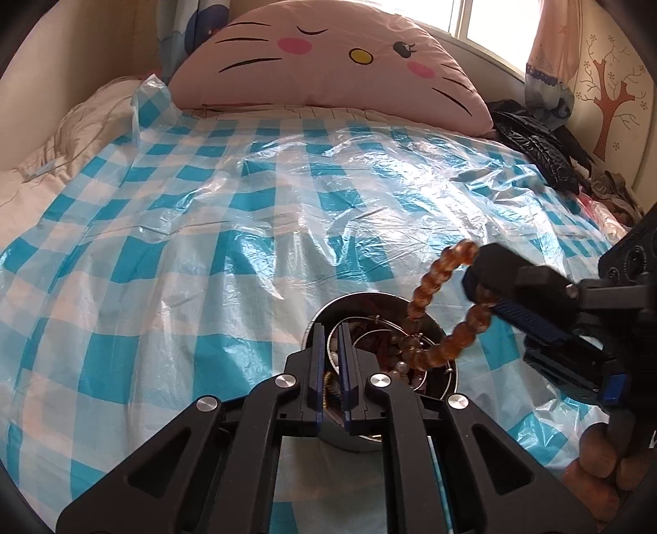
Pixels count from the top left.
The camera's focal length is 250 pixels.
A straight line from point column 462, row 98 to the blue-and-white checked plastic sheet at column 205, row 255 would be 89 cm long.
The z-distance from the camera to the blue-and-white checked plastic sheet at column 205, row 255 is 21 cm.
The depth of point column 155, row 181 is 32 cm.
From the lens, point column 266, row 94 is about 60 cm away.
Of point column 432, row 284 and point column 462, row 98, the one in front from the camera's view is point column 432, row 284.
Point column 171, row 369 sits 13 cm from the camera.
